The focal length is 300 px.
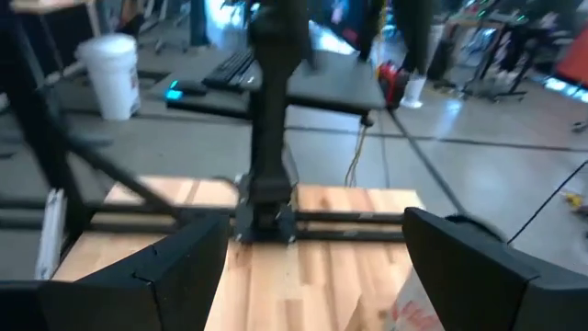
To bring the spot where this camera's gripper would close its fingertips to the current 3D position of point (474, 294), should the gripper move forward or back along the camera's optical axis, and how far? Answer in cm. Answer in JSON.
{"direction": "back", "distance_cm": 3.8}

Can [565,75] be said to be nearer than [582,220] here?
No

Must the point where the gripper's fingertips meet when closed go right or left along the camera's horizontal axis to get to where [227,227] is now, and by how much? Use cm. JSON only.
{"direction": "left", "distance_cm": 3.3}

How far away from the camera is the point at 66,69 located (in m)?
3.17

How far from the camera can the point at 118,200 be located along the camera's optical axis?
643 millimetres

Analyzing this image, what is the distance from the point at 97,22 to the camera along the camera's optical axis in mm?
2830

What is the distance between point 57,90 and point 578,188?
4.83 meters

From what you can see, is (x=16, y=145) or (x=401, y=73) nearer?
(x=16, y=145)

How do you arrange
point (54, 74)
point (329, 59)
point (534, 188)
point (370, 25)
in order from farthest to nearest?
1. point (54, 74)
2. point (534, 188)
3. point (329, 59)
4. point (370, 25)

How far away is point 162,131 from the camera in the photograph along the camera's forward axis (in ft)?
8.22

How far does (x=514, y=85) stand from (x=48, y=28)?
5.67 meters

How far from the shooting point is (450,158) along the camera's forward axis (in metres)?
2.66

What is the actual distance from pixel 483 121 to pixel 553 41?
2045 mm

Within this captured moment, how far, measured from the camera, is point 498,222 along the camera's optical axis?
2.02 meters

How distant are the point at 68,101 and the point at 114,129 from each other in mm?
754

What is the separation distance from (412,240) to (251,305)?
46.5cm

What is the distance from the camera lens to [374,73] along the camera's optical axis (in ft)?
3.81

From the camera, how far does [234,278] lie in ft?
1.77

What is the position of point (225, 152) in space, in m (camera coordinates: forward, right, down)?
(2.351, -0.521, -0.121)

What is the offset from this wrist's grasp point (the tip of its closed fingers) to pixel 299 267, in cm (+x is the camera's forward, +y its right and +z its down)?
(46.4, 0.4, 17.4)

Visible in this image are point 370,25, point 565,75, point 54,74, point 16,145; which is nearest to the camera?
point 370,25

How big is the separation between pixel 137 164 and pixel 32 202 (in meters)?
1.61

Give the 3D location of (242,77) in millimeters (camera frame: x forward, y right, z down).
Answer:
(1097, -182, -332)

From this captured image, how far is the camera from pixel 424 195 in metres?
2.18

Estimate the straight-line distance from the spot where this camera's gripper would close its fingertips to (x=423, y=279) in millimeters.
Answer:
39

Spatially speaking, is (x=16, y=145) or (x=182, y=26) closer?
(x=16, y=145)

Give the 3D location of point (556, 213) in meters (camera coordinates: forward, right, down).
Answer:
(2.157, 1.950, 0.340)
